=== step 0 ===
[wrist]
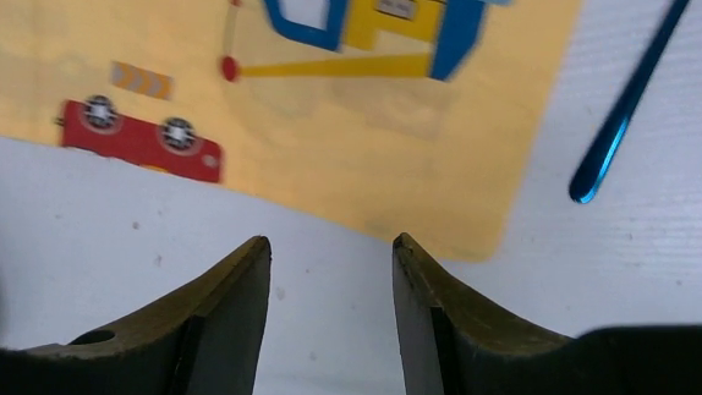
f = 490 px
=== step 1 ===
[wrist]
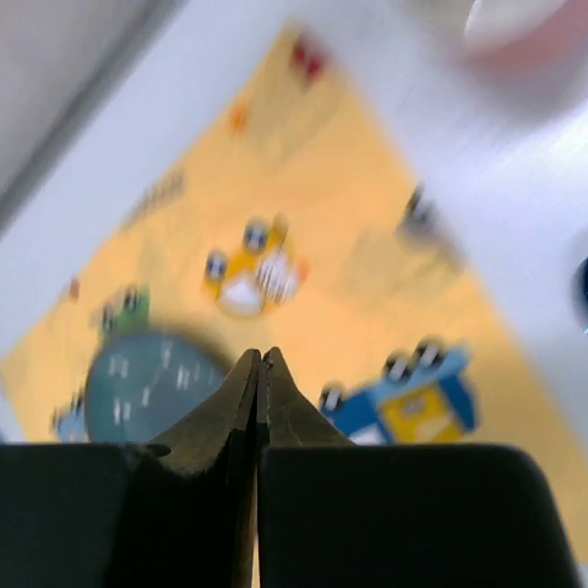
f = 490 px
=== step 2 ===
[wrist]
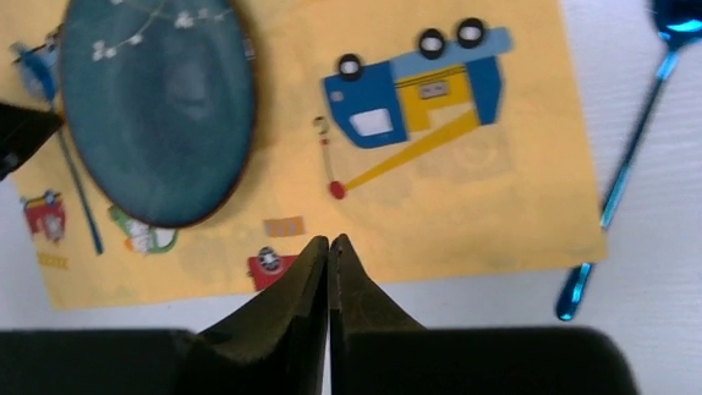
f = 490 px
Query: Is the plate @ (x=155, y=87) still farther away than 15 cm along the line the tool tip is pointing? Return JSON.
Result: {"result": true}
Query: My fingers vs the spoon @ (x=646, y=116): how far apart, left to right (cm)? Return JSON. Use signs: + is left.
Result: {"left_cm": -15.4}
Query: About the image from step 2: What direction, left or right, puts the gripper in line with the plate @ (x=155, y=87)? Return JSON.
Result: {"result": "left"}
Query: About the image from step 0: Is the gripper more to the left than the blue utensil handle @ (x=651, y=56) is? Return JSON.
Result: {"result": true}
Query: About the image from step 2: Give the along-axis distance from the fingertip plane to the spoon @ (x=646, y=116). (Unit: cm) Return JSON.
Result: {"result_cm": 9.6}
